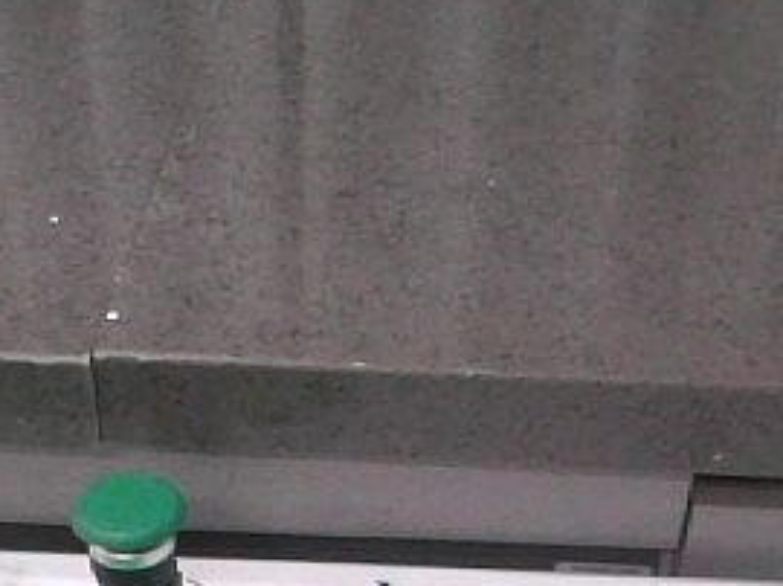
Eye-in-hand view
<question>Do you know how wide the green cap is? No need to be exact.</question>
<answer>It measures about 4 centimeters.</answer>
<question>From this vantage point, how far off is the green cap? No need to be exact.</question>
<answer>That's 48 centimeters.</answer>
